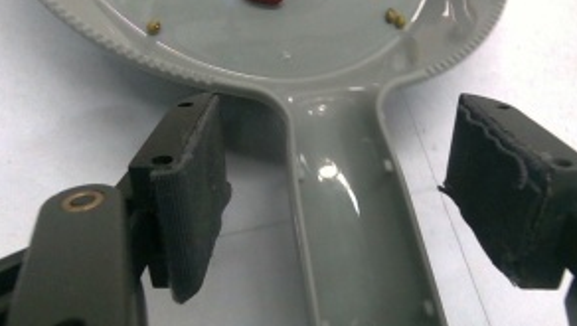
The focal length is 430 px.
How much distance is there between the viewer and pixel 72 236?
6.0 centimetres

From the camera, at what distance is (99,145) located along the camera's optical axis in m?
0.132

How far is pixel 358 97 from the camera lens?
0.102 metres

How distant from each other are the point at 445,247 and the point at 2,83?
147 millimetres

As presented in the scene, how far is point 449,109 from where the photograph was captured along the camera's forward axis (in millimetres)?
158

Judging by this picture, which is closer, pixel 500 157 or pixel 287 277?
pixel 500 157

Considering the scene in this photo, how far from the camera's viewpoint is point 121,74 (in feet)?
0.466

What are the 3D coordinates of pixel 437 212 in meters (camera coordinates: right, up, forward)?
(0.050, -0.017, 0.142)

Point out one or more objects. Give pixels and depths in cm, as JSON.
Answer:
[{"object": "grey plastic dustpan", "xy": [289, 18], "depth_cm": 16.3}]

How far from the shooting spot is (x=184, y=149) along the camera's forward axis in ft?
0.244

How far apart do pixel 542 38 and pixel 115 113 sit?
0.173 m

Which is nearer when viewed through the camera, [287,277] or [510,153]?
[510,153]

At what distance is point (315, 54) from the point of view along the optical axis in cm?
15.9

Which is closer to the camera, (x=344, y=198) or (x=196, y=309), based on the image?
(x=344, y=198)

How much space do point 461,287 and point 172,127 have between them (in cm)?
10.3

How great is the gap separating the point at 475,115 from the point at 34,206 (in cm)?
11.7

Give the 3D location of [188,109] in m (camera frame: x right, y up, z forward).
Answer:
(-0.020, 0.011, 0.090)

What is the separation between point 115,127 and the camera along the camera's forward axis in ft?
0.442
